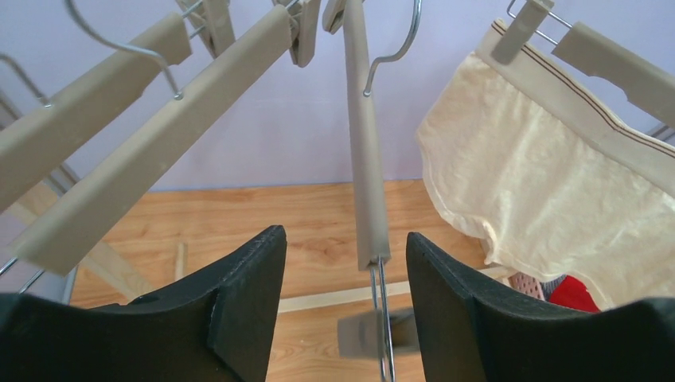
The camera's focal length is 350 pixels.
(1) What forward advance puts the fingertips level with the grey rod seen at (x=127, y=47)? Tell me briefly.
Solution: About 9.4 cm.
(2) Report the depth value at the cream garment seen at (x=549, y=182). Tell me briefly.
Solution: It's about 36.1 cm away.
(3) L/R offset to the grey rod seen at (x=127, y=47) from the tips? Tell me briefly.
Solution: 11.7 cm to the left or so.
(4) State the lateral offset of the cream garment seen at (x=549, y=182) with respect to the gripper tips. Tell me briefly.
Solution: Something like 21.6 cm to the right.
